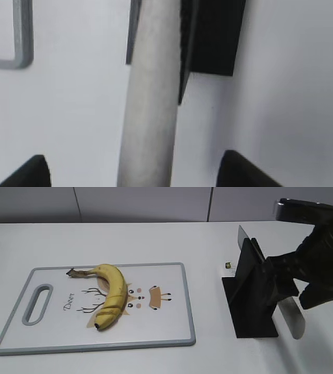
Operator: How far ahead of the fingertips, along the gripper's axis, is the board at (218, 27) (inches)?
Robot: 5
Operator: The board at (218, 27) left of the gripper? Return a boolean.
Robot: false
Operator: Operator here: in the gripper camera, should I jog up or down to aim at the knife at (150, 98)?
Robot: up
